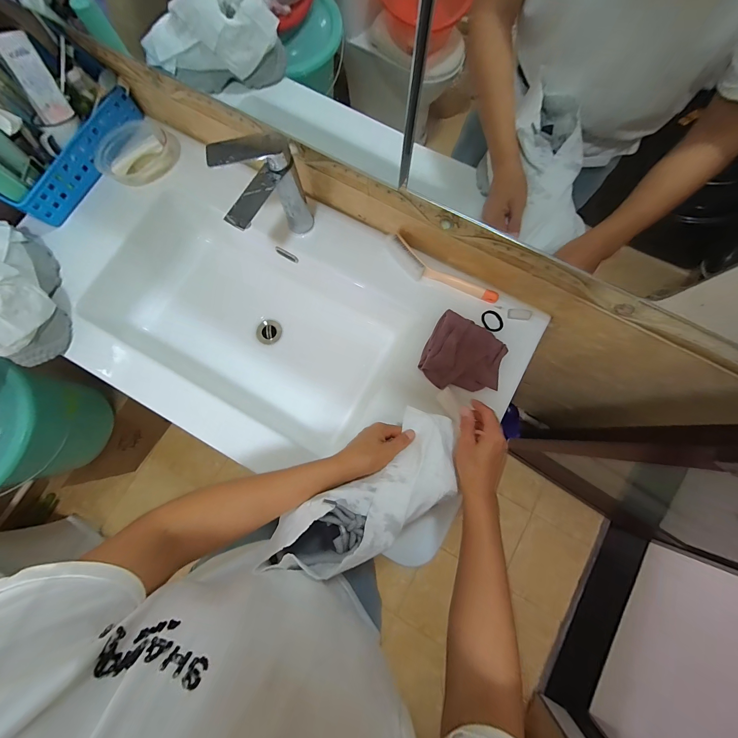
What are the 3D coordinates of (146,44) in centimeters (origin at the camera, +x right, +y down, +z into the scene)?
(-43.8, -63.8, 61.3)

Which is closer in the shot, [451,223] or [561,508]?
[451,223]

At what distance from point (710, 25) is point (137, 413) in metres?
1.507

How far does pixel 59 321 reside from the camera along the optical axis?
569 millimetres

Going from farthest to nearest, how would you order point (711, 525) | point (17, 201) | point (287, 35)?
point (711, 525) → point (287, 35) → point (17, 201)

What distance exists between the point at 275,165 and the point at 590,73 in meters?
0.474

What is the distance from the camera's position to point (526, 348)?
56.3 cm

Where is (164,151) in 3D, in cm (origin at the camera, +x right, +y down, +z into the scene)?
(-40.9, -43.6, 62.3)

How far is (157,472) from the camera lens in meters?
1.308

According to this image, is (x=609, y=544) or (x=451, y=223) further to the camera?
(x=609, y=544)

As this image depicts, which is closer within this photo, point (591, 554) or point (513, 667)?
point (513, 667)

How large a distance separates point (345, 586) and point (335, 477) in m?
0.182

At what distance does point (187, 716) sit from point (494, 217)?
2.114ft

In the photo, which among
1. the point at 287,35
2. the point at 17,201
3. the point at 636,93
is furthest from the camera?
the point at 287,35

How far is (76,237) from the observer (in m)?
0.630

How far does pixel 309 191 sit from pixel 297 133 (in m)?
0.296

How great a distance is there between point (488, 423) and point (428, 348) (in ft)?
0.592

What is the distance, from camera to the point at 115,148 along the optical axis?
0.643 meters

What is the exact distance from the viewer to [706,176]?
1.393 ft

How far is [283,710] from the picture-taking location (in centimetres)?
20.7

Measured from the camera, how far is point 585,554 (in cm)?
125.6

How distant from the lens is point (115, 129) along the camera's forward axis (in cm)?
62.6

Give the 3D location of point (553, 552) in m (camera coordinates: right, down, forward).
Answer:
(0.742, 0.740, 1.255)
